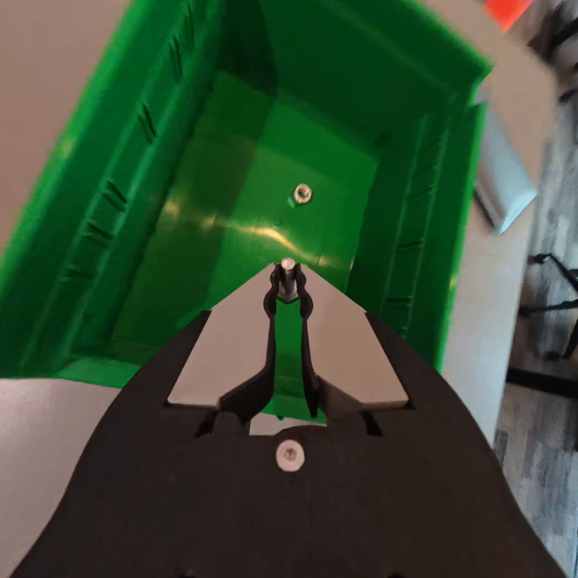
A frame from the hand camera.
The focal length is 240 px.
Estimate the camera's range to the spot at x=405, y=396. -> ~6.5 cm.
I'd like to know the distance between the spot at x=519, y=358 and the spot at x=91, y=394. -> ~203.4 cm.
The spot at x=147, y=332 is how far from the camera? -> ~18.8 cm.
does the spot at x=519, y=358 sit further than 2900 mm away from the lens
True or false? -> False.
